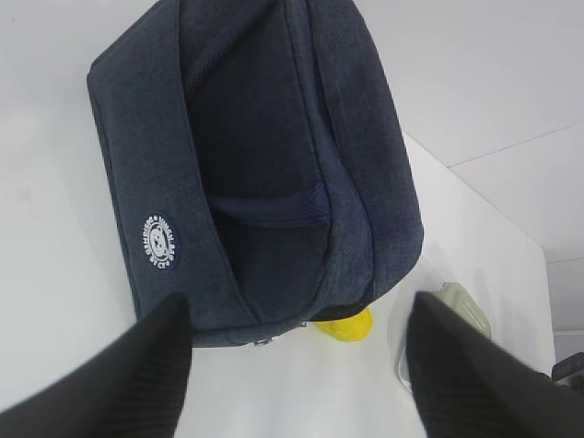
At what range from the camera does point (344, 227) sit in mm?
219

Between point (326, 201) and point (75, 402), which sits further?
point (326, 201)

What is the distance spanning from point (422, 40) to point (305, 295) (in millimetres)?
400

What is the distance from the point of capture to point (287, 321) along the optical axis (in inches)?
9.35

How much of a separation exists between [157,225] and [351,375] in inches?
10.97

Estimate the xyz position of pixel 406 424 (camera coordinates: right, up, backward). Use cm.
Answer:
(12.5, -22.4, -50.5)

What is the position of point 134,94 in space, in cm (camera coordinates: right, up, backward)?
(-10.3, 8.1, -29.5)

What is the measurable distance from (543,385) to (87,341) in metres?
0.299

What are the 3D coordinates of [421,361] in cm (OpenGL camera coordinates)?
(3.1, -3.3, -10.9)

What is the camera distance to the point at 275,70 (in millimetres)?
232

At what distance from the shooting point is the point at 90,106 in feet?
1.145

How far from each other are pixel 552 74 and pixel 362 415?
1.423 ft

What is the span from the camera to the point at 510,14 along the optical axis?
46.3cm

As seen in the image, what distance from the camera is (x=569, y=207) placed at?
29.78 inches

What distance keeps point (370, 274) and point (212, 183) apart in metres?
0.102

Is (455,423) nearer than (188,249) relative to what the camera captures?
Yes

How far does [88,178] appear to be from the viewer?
33.6cm

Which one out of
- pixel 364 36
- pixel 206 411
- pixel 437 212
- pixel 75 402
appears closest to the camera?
pixel 75 402

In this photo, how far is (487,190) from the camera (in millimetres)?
754

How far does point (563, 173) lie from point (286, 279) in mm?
613

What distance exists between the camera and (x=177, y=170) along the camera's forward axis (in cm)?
26.5

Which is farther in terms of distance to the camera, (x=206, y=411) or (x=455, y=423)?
(x=206, y=411)

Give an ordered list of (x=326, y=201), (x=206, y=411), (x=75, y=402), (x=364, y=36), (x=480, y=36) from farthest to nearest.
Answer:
(x=480, y=36) > (x=206, y=411) > (x=364, y=36) > (x=326, y=201) > (x=75, y=402)
